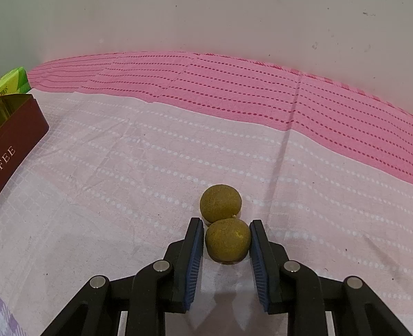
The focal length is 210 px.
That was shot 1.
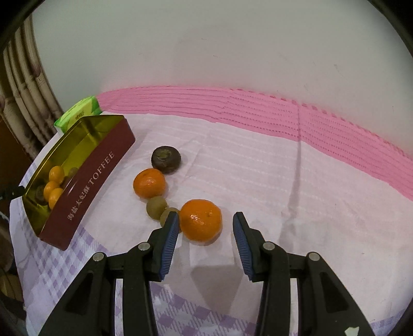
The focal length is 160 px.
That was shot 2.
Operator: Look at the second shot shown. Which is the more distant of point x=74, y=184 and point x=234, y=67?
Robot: point x=234, y=67
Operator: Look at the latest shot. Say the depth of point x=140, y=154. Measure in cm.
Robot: ~23.3 centimetres
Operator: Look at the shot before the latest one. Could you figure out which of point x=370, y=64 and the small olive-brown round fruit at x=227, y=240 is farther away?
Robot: point x=370, y=64
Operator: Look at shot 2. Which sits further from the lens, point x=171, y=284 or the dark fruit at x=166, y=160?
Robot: the dark fruit at x=166, y=160
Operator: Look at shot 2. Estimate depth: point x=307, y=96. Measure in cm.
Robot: ~27.0 centimetres
